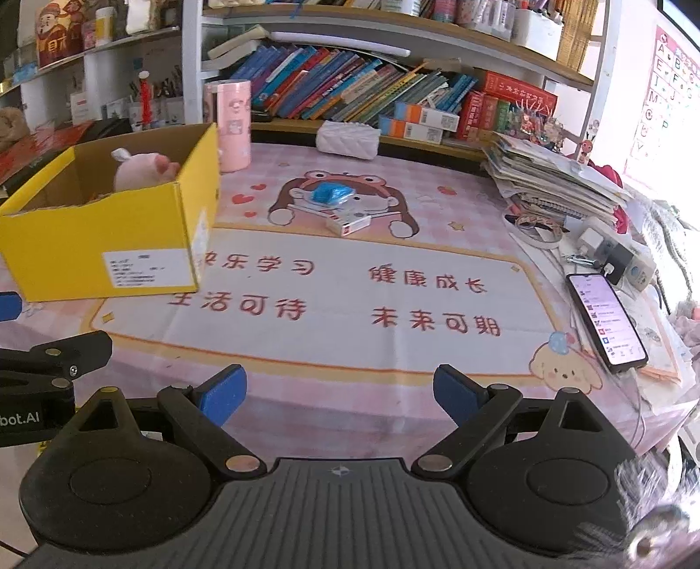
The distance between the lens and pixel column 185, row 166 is 250 millimetres.
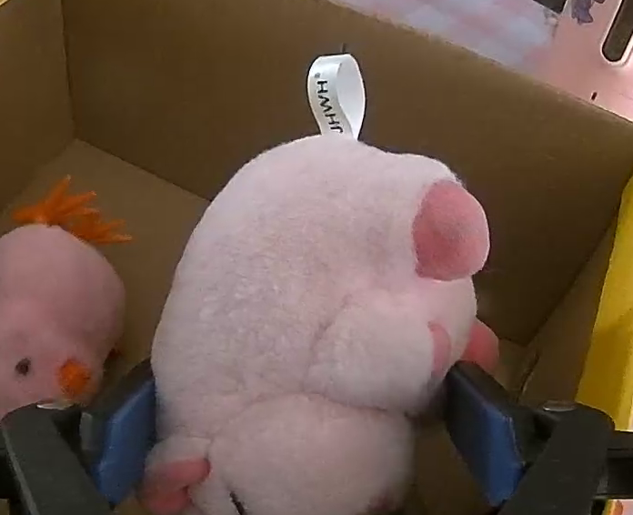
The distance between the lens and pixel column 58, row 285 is 207 millimetres.
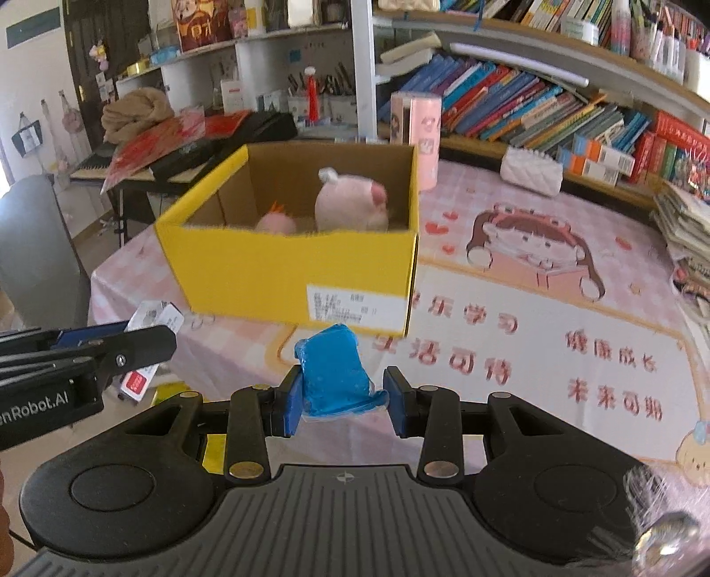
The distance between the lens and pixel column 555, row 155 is 579 millimetres.
